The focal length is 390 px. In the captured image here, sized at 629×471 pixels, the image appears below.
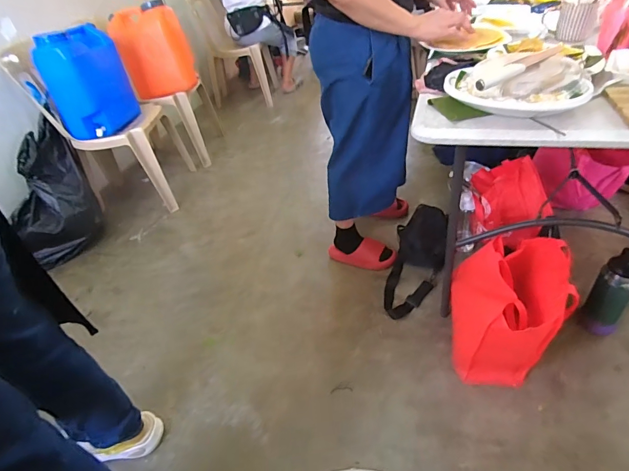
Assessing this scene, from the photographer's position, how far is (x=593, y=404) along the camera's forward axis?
1033 millimetres

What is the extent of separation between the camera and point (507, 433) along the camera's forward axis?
991 mm

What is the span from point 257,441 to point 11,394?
64.9cm

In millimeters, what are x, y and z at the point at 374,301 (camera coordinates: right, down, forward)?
(216, 232, 1380)

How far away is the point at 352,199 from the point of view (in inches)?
55.44

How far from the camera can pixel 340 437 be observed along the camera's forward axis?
109.2 centimetres

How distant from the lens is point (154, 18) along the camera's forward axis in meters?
2.035

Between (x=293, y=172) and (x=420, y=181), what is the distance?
0.704 metres

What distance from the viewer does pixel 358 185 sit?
53.93 inches

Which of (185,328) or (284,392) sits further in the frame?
(185,328)

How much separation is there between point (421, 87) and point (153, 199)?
1755mm

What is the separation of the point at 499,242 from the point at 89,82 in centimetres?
176.9

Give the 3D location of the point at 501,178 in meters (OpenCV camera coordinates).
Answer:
(0.659, -0.202, 1.325)

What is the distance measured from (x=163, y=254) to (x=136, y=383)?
25.02 inches

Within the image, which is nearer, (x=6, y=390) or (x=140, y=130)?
(x=6, y=390)

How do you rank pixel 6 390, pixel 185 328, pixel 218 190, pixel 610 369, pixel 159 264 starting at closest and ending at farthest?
pixel 6 390
pixel 610 369
pixel 185 328
pixel 159 264
pixel 218 190

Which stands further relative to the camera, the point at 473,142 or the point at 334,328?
the point at 334,328

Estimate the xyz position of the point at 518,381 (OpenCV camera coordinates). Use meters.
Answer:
(0.569, 0.404, 1.074)

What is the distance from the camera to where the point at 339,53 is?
106.8 cm

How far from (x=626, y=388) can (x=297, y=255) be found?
1155 millimetres

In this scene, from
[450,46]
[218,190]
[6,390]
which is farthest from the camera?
[218,190]

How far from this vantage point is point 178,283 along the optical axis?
164.1 centimetres

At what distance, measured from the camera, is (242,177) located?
7.375 feet
